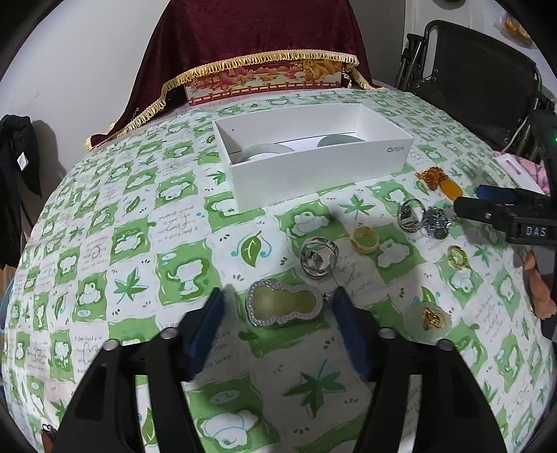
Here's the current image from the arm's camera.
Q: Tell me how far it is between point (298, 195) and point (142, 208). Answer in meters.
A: 0.147m
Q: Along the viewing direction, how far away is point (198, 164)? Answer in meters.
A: 0.214m
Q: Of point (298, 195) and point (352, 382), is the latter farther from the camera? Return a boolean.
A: false
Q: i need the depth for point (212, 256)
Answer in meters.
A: 0.141m
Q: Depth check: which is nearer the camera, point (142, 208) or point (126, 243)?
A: point (126, 243)
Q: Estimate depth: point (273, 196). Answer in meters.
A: 0.168m
